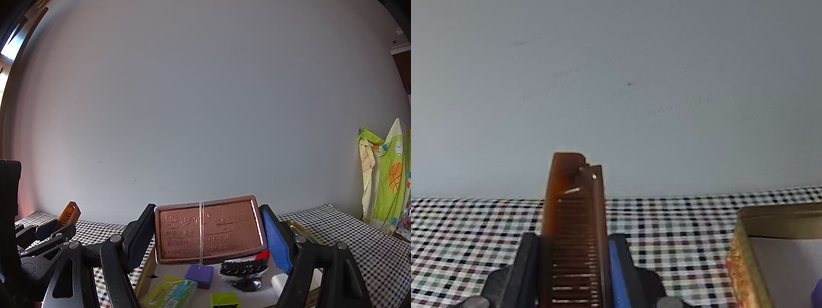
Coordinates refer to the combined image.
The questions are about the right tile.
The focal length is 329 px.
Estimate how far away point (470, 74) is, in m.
0.35
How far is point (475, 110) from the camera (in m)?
0.37
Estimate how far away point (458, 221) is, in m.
0.36
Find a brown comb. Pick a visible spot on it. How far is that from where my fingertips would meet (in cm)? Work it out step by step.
Where the fingertips would meet: pixel (571, 245), depth ≈ 13.1 cm
Brown comb: pixel (575, 270), depth ≈ 10.5 cm
Forward = object depth - fingertip depth = 10.5 - 13.1 = -2.6 cm
Right of the fingertips ≈ 0.1 cm
Down from the fingertips ≈ 0.2 cm
Total distance = sqrt(forward^2 + right^2 + down^2) = sqrt((-2.6)^2 + 0.1^2 + 0.2^2) = 2.6 cm
